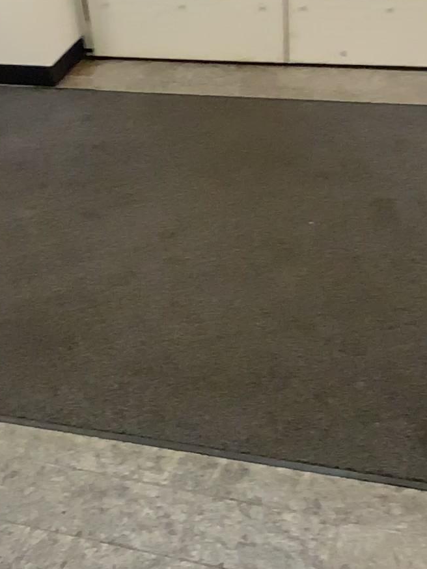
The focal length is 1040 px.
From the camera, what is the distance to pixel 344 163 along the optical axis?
3716mm

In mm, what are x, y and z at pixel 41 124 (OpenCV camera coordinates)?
(-692, -640, 4155)

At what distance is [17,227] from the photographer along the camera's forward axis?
11.6 feet

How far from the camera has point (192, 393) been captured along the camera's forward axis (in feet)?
9.08

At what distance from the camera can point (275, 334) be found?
2.95 m

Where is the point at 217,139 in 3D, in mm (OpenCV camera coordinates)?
(13, -548, 3947)

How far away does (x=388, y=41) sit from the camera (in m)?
4.24

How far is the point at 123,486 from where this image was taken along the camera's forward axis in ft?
8.26

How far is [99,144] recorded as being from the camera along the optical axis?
157 inches

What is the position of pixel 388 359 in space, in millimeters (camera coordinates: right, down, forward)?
(471, 203, 2823)

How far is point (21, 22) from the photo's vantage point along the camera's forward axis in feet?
14.4

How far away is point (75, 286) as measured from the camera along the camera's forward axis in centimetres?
322
